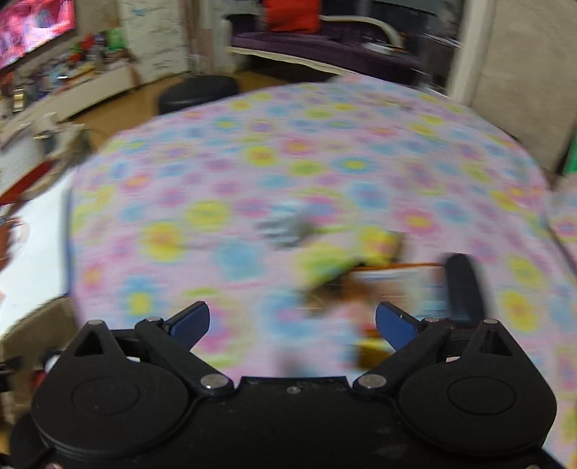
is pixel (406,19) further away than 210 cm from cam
no
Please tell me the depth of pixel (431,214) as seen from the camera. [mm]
312 mm
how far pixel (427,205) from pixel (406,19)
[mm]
1677 mm
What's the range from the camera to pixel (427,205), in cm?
32.1 cm
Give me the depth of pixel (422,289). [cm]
21.2 cm
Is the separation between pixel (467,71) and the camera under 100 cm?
yes
